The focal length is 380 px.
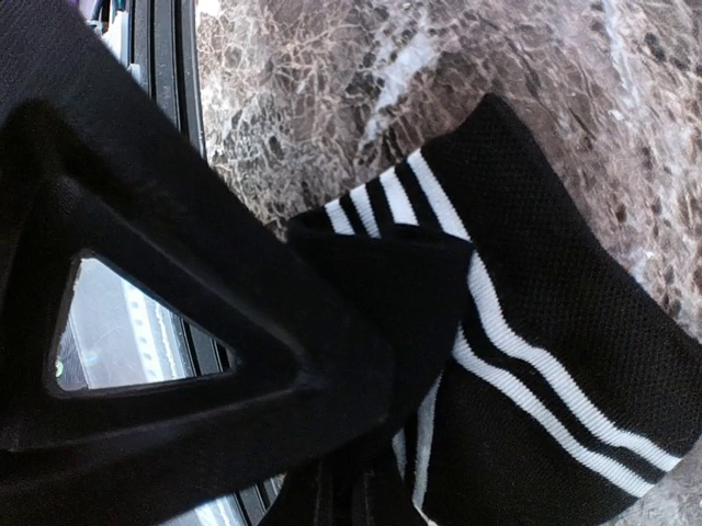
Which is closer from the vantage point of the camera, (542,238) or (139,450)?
(139,450)

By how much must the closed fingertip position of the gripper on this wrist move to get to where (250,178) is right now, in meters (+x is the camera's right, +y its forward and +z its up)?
(-0.028, 0.018, 0.078)

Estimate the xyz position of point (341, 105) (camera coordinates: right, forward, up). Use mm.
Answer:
(0, 84, 37)

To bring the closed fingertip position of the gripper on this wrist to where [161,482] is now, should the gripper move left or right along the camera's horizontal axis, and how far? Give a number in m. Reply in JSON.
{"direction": "left", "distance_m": 0.021}

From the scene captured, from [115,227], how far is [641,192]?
76mm

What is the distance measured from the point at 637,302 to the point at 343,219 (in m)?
0.061

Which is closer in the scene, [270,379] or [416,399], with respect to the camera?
[270,379]

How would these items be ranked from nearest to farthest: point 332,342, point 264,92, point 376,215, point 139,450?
point 139,450, point 332,342, point 376,215, point 264,92

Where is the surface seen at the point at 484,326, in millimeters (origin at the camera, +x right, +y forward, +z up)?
(27, 66, -12)

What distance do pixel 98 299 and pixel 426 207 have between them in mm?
316

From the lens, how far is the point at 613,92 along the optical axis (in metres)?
0.046

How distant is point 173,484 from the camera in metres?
0.036

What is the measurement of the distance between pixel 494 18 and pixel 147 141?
0.063m

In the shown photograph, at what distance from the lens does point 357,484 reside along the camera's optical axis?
2.71 inches

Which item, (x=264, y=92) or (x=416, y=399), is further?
(x=264, y=92)

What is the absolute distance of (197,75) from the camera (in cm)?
12.4

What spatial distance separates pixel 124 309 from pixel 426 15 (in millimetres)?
242

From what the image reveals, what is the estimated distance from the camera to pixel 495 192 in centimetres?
6.0

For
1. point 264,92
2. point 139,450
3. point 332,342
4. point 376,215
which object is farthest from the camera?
point 264,92

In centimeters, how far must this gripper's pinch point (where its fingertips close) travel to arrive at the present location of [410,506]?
3.4

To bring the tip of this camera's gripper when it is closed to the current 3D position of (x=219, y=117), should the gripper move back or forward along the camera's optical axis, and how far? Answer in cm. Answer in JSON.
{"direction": "forward", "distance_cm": 2.4}

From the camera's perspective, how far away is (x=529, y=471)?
6.1 cm

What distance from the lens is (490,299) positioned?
0.065 meters

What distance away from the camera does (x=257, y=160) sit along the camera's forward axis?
0.353ft

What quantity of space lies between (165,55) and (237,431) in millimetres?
163

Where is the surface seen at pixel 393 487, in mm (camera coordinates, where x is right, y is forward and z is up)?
(11, 68, -47)

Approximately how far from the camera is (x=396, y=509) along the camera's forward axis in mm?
62
